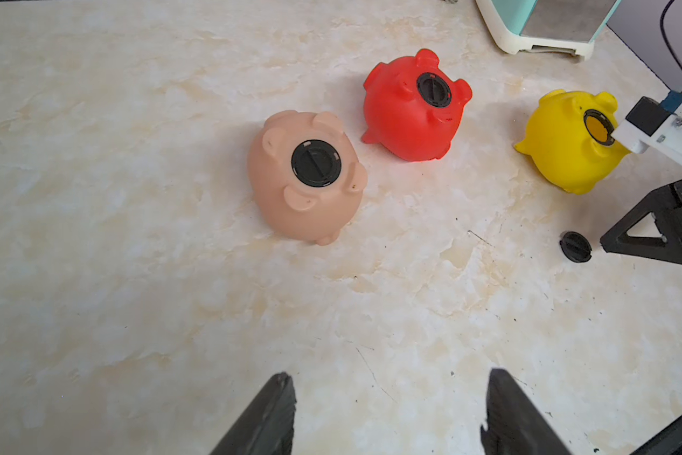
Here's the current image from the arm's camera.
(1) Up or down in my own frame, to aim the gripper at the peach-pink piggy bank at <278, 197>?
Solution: down
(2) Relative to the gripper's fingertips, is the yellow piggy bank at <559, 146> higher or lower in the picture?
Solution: higher
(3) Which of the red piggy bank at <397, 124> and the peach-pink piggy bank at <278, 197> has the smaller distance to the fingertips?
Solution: the peach-pink piggy bank
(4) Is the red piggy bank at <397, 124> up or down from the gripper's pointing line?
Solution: down
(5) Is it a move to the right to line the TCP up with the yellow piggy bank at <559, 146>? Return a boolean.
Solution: true
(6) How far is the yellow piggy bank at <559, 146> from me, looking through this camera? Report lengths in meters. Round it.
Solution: 0.44 m
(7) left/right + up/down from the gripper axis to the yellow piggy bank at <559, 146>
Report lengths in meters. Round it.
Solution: right by 0.21 m, down by 0.07 m
